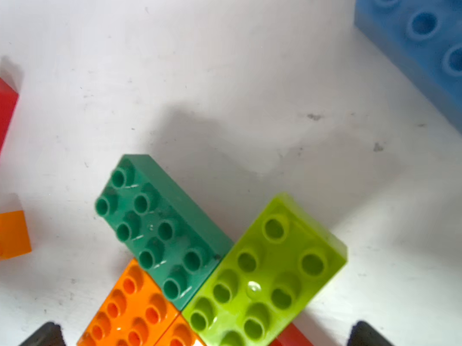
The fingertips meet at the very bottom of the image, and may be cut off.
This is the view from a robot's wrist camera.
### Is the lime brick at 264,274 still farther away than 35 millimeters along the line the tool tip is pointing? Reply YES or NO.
NO

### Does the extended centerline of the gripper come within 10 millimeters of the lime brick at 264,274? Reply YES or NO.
NO

